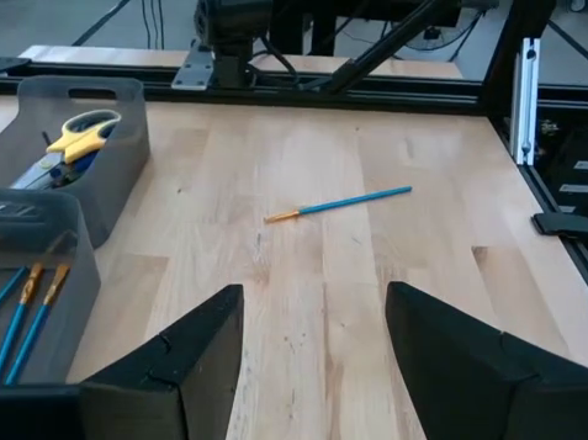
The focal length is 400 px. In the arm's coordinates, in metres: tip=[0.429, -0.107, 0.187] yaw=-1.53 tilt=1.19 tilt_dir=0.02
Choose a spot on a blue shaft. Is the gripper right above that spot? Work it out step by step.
Blue shaft: at (5, 291)
Going straight down, the gripper lands: below the image
Error right in the image ≈ -0.228 m
Error up in the image ≈ 0.139 m
Image right, in the arm's axes = (cos(yaw), sin(yaw)) = (cos(-1.53), sin(-1.53)) = (0.041, -0.999)
Image up, in the arm's axes = (-sin(yaw), cos(yaw)) = (0.999, 0.041)
Move = error right × image right + error up × image up = -0.228 × (0.041, -0.999) + 0.139 × (0.999, 0.041) = (0.130, 0.233) m
Goal = tip + move = (0.429, -0.107) + (0.130, 0.233) = (0.559, 0.126) m
Length of the move = √(0.130² + 0.233²) = 0.267 m
Lined up (within 0.02 m)? 0.267 ≥ 0.02, so no
